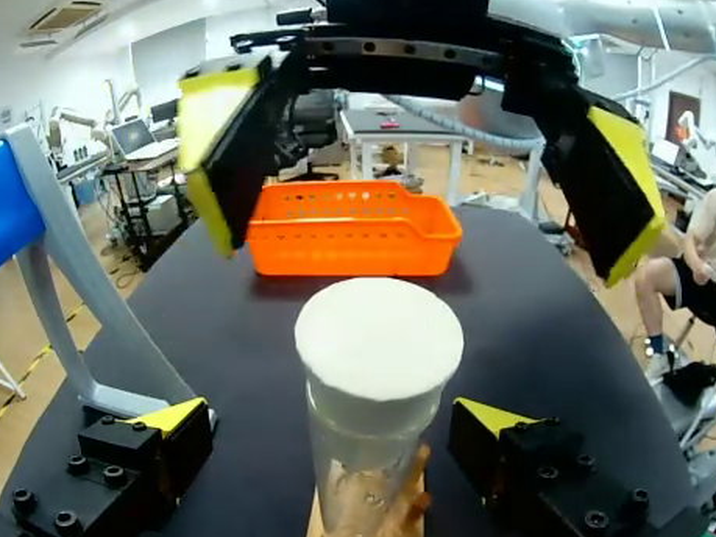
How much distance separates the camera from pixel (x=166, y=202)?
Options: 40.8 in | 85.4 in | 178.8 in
85.4 in
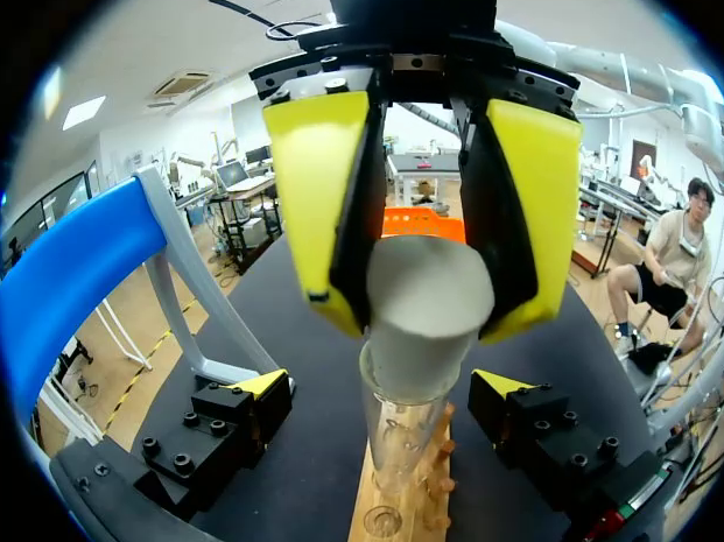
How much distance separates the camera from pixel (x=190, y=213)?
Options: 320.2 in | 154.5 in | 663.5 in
154.5 in
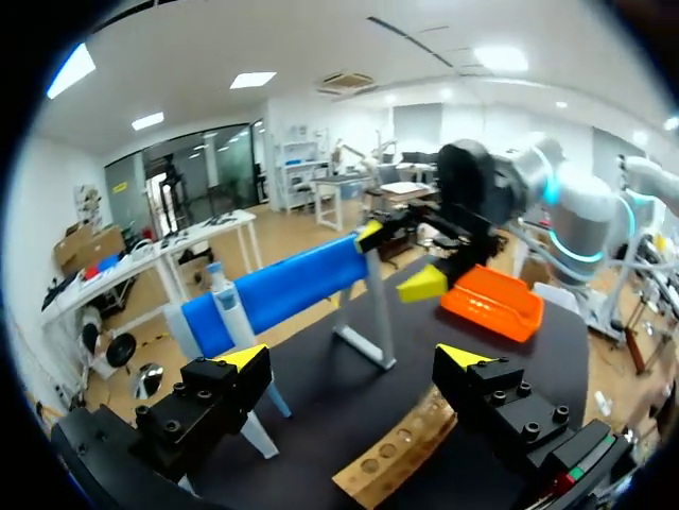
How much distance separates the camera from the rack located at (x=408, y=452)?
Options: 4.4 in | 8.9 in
8.9 in
